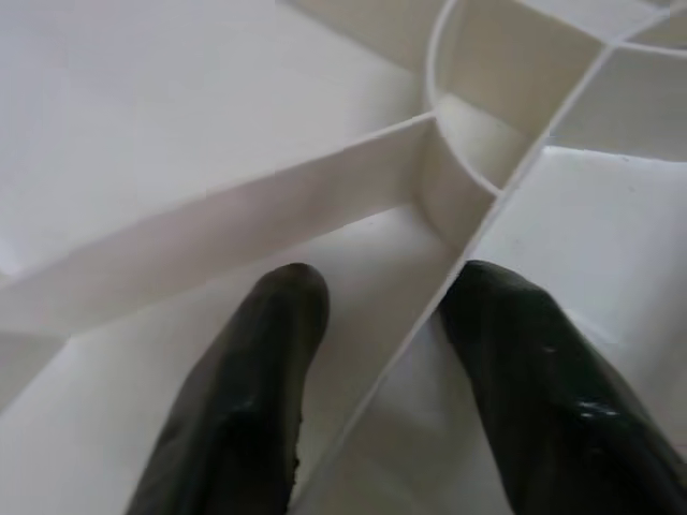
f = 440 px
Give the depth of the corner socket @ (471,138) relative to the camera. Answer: It's roughly 11.9 centimetres from the lens.
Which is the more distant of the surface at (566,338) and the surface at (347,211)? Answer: The surface at (347,211) is deeper.
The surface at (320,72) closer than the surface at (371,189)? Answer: No
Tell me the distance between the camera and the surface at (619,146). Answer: It's about 11.2 centimetres away.
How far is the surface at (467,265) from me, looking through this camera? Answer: 9.0 centimetres, roughly.
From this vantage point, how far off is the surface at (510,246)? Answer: About 10.5 centimetres.
